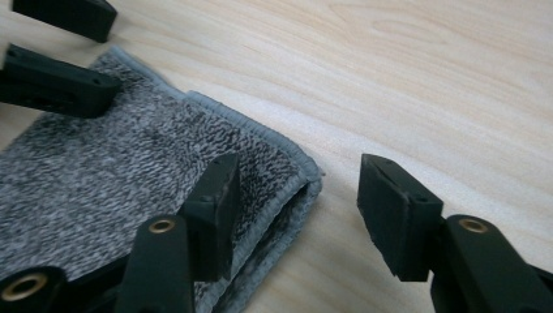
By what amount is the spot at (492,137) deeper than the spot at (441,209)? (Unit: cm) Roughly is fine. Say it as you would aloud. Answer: six centimetres
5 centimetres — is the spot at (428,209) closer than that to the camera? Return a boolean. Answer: false
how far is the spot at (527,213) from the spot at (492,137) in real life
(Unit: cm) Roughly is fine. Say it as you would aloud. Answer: three centimetres
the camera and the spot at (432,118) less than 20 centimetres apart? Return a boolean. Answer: true
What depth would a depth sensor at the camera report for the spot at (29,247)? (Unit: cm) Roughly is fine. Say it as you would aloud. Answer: eleven centimetres
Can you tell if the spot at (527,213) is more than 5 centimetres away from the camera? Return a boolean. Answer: true
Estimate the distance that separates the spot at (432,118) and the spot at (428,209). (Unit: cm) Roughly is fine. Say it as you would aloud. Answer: eight centimetres
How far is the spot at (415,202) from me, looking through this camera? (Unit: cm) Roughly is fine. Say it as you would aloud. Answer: seven centimetres
